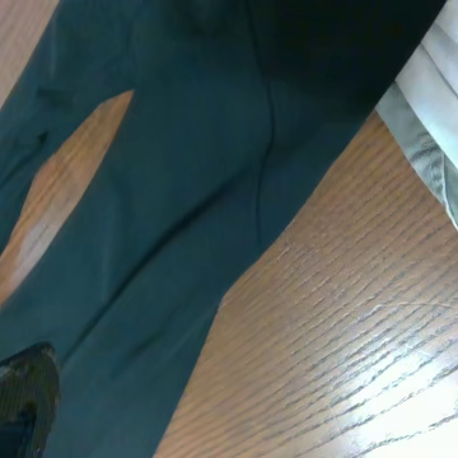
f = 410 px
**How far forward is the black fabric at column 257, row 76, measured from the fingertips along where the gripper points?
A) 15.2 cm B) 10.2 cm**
A) 15.2 cm

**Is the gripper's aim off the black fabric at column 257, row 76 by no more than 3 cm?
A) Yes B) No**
B) No

